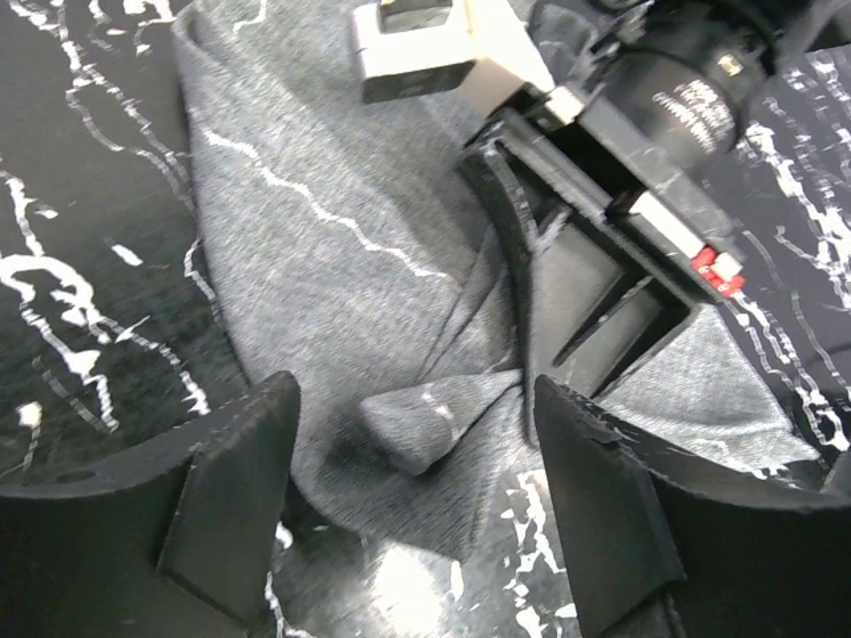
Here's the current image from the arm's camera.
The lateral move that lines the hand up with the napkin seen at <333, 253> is 35 millimeters to the left.
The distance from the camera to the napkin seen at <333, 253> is 200 millimeters.
